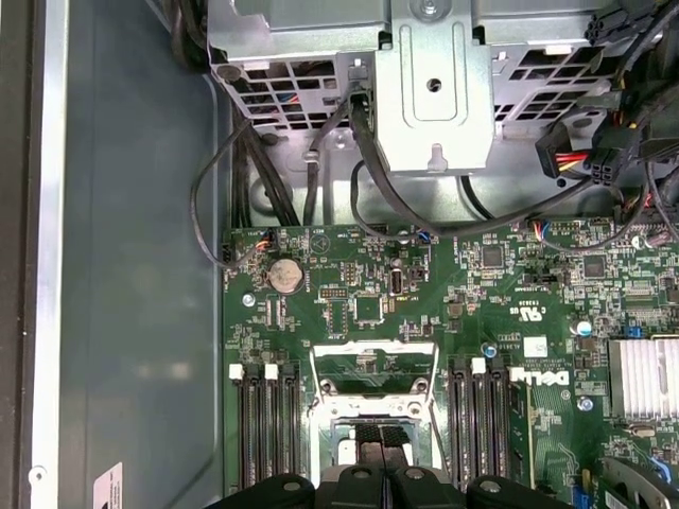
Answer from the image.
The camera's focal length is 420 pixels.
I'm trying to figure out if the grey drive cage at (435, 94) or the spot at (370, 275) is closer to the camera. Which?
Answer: The grey drive cage at (435, 94)
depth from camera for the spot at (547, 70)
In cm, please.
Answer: 19.7 cm
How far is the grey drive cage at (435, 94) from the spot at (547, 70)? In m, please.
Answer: 0.067 m
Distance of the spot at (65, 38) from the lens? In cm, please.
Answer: 11.4 cm
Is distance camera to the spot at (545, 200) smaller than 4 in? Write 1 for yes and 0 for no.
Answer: 0
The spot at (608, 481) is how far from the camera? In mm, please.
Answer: 211 mm
